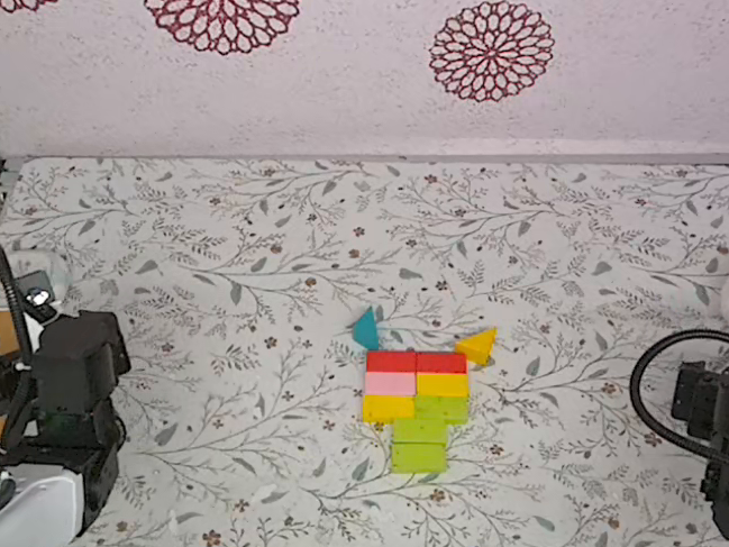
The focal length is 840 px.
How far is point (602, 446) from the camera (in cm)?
95.3
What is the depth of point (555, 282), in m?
1.105
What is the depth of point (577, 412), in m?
0.979
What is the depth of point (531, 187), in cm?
121.1
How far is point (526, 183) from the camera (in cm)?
121.6
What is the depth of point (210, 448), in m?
0.954
